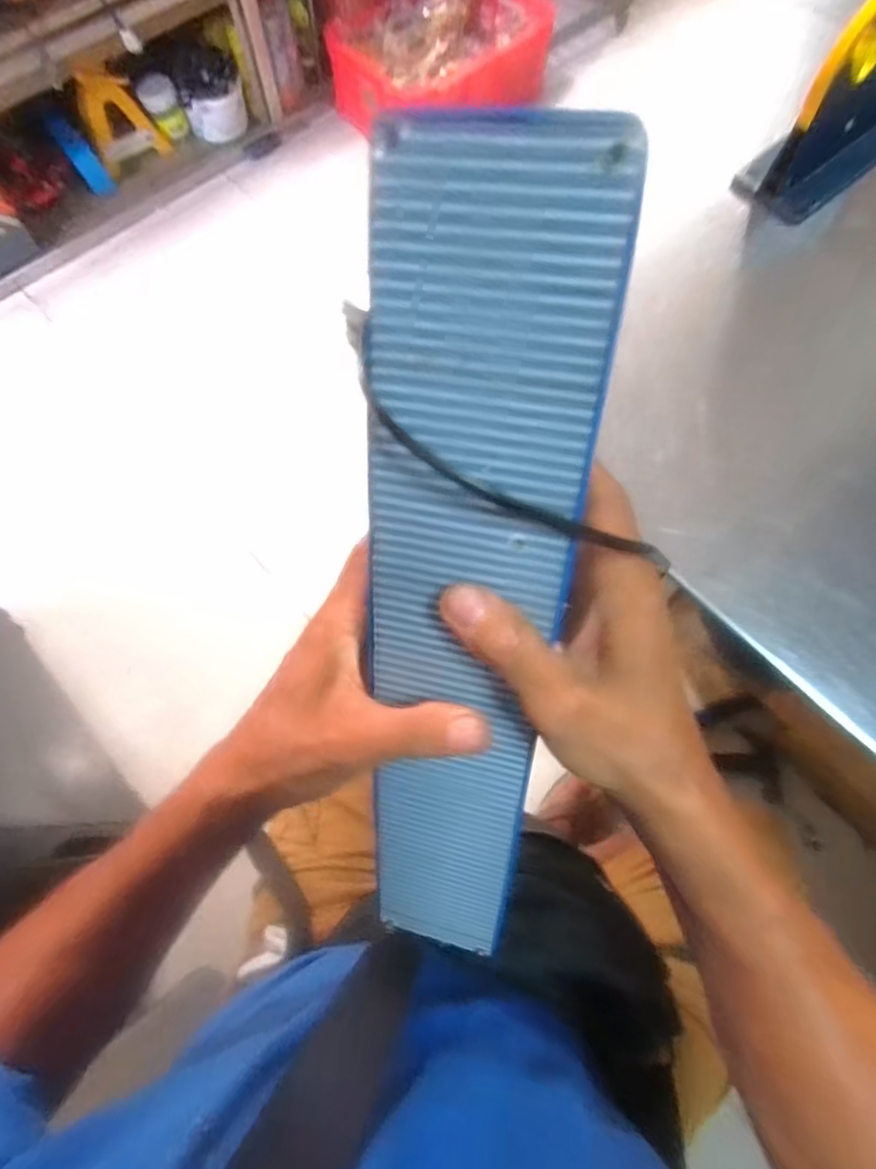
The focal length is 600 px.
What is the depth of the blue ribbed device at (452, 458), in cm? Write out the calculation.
Edge pixels: (511, 107), (490, 954)
Real span ≈ 36.3 cm
Apparent span = √((511 - 490)² + (954 - 107)²) = 847 px
Depth = focal length · real span / apparent span = 600 · 36.3 / 847 = 25.7 cm
